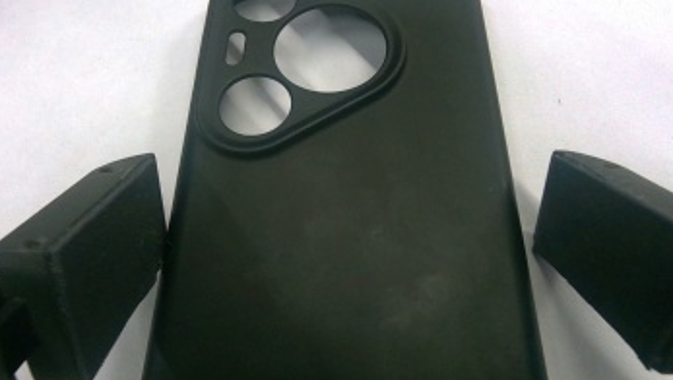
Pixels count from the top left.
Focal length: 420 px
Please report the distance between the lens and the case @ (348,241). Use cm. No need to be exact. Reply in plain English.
9 cm.
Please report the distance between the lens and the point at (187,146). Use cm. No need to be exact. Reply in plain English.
10 cm.
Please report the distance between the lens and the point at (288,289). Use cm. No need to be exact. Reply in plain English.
8 cm.
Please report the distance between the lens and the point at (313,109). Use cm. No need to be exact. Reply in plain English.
10 cm.
